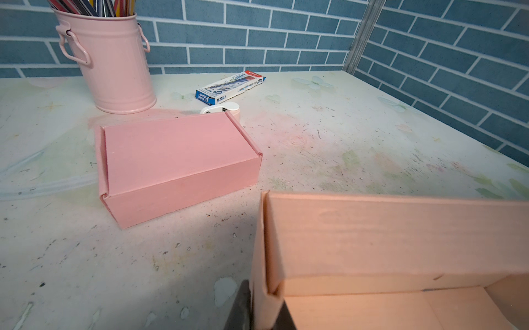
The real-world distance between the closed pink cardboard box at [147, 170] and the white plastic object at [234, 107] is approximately nineteen centimetres.
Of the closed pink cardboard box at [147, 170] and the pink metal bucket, the closed pink cardboard box is less tall.
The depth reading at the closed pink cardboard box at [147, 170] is seventeen centimetres.
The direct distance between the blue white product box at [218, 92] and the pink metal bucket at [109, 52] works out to seventeen centimetres.
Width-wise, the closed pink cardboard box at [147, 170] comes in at eleven centimetres.
